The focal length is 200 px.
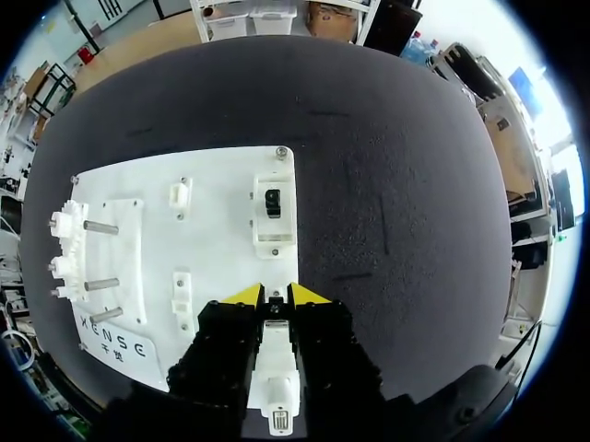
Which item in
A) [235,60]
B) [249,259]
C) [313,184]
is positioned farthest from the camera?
[235,60]

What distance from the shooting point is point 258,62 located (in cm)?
19.0

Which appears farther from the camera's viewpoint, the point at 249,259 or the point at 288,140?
the point at 288,140

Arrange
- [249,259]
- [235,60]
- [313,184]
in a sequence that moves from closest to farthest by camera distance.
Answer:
[249,259] < [313,184] < [235,60]

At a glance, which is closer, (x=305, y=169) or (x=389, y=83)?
(x=305, y=169)

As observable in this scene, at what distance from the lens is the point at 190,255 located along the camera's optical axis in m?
0.142

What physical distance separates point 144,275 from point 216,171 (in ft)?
0.377

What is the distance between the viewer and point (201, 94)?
17.7cm

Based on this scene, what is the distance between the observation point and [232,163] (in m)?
0.157

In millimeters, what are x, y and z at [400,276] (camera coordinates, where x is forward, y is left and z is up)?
(156, -111, -59)

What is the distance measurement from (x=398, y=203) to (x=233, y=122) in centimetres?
18.0

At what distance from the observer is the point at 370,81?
0.195 m

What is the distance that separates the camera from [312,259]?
6.09 inches

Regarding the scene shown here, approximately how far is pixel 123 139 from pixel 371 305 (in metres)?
0.323

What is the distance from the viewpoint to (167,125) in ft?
0.554

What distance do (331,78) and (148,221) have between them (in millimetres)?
252

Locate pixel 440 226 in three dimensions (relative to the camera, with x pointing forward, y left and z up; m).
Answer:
(0.166, -0.174, -0.013)

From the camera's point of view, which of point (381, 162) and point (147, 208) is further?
point (381, 162)

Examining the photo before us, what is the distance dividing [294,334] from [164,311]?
0.413 ft

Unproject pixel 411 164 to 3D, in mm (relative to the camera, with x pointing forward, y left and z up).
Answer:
(176, -140, 56)

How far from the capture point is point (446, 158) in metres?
0.183

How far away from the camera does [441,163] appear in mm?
180

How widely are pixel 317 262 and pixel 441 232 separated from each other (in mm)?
150
